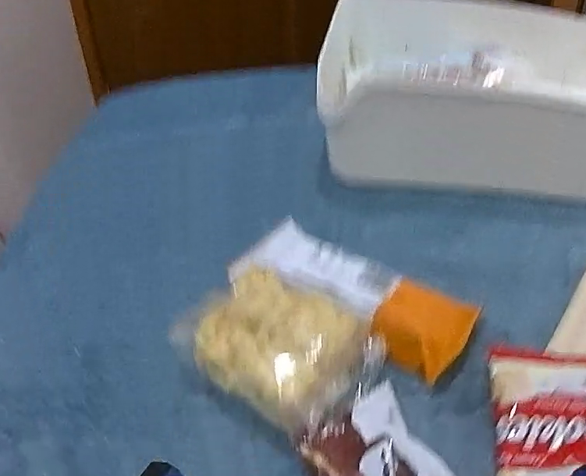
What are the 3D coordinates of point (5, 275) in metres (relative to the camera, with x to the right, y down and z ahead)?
(-0.211, 0.016, 0.305)

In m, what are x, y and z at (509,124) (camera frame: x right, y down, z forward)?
(0.130, -0.076, 0.273)

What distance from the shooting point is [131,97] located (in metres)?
0.502

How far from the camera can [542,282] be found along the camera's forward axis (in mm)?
253

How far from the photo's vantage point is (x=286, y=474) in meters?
0.186

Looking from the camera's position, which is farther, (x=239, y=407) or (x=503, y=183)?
(x=503, y=183)

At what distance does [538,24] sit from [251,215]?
1.201 ft

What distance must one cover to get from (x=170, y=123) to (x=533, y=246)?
32.9 cm

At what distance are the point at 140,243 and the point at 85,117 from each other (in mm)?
1415

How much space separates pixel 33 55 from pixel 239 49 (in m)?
0.647

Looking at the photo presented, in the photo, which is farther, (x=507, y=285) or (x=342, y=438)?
(x=507, y=285)

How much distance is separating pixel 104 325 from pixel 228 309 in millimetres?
88

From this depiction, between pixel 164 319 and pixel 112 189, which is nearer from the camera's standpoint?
pixel 164 319

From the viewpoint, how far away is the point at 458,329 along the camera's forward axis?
0.214 metres

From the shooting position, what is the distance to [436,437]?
190 mm

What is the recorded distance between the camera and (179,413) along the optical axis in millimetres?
213

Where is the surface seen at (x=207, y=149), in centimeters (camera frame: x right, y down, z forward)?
(-7.1, -7.4, 38.9)

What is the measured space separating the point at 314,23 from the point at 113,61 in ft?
2.208

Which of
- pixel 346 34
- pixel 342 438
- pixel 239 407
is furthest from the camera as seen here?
pixel 346 34

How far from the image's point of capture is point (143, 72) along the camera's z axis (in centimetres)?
153.2

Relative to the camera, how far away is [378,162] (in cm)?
31.4

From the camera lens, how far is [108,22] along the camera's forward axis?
4.605 ft

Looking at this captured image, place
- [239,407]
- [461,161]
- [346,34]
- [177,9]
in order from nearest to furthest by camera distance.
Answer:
[239,407]
[461,161]
[346,34]
[177,9]
